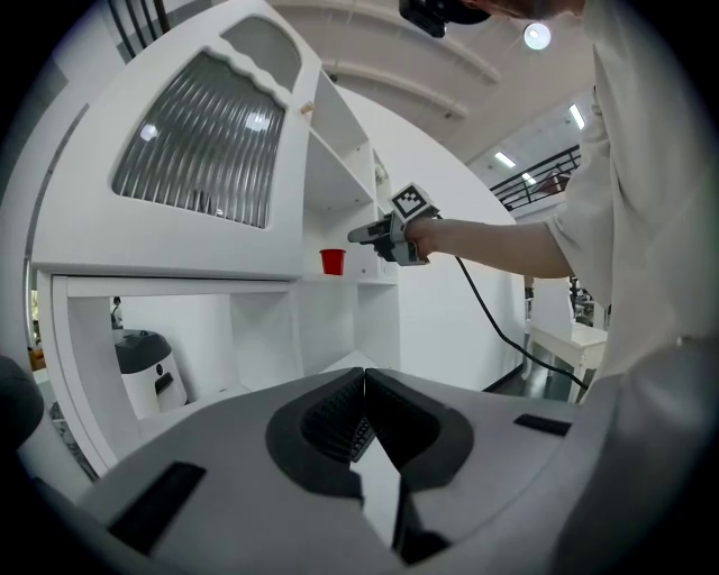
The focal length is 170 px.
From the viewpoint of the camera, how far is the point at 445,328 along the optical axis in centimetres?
111.9

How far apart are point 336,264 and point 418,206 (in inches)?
10.25

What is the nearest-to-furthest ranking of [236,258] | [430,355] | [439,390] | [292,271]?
[439,390] < [236,258] < [292,271] < [430,355]

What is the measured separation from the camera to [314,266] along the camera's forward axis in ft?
2.156

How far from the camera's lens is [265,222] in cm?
20.1

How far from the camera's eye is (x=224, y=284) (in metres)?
0.153

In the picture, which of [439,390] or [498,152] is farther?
[498,152]

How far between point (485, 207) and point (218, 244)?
2210 millimetres

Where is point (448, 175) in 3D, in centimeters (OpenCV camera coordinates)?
(80.7, -101.9, 131.2)

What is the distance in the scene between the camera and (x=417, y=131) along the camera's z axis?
1239mm

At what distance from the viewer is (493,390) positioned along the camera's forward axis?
1.444 metres

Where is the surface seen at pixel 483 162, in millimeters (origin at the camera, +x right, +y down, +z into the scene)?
(3194, -3235, 3286)

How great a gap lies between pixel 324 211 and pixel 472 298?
4.302 ft

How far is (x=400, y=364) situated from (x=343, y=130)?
46.22 inches

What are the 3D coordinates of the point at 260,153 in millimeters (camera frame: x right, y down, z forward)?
(-143, -187, 182)

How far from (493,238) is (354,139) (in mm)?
723

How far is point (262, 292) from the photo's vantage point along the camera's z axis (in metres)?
0.205

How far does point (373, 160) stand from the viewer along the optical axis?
2.098 feet

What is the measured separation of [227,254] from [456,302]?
53.24 inches

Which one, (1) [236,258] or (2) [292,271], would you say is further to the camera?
(2) [292,271]

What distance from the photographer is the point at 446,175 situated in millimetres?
1298

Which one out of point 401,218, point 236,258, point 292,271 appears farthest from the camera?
point 401,218

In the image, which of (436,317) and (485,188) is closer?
(436,317)
